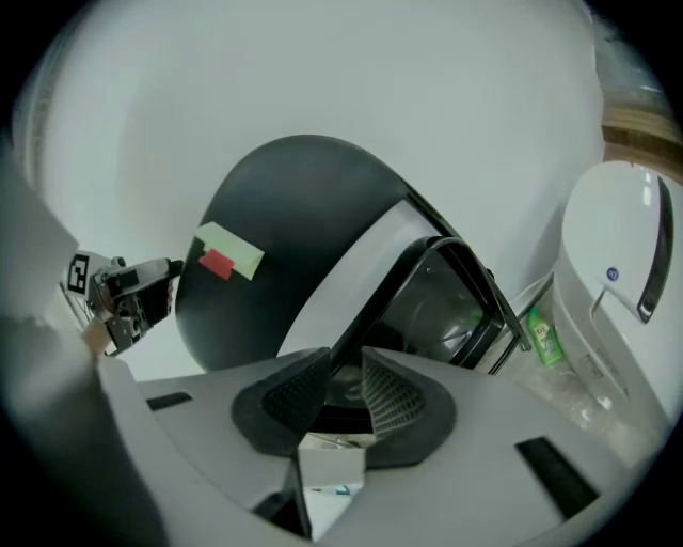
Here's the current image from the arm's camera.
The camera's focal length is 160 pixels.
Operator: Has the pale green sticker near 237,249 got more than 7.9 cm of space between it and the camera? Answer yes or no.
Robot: Yes
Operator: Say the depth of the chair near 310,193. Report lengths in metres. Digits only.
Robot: 0.174
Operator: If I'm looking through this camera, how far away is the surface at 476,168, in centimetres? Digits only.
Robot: 20.9
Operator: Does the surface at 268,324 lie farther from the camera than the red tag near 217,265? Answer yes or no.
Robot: Yes
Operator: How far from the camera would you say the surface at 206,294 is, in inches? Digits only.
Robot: 7.4
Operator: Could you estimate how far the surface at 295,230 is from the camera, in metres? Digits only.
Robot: 0.182
